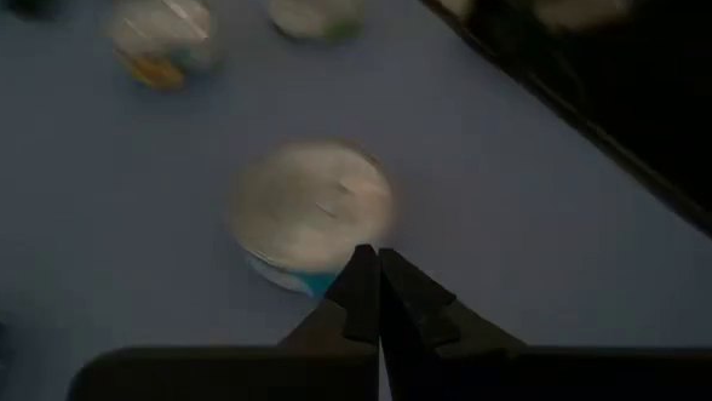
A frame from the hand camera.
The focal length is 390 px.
How far off is pixel column 138, row 109 from whoever took this picture?
(A) 14 centimetres
(B) 30 centimetres
Answer: (B)
Pixel column 429, row 21 is how far from the camera?
(A) 68 centimetres
(B) 37 centimetres
(C) 124 centimetres
(D) 20 centimetres
Answer: (B)
Guess how far pixel column 474, row 248 is from the lens.
(A) 23 centimetres
(B) 49 centimetres
Answer: (A)
How much further from the camera does pixel column 336, row 269 appear to be than pixel column 357, row 337?
(A) 7 centimetres
(B) 13 centimetres
Answer: (B)
